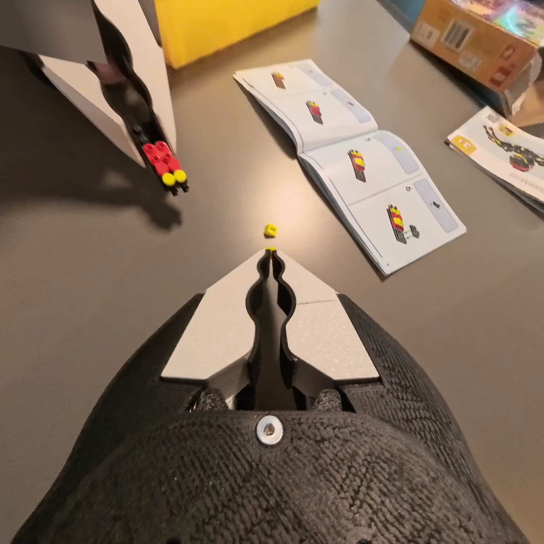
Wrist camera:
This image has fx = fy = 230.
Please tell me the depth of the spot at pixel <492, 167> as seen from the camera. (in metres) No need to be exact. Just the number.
0.24
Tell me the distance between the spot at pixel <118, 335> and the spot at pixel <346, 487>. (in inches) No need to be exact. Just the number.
6
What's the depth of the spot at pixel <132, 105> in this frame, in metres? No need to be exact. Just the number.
0.21
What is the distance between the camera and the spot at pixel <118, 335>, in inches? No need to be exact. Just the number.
6
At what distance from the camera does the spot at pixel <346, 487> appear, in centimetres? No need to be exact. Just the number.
4
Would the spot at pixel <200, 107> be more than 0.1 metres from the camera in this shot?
Yep.
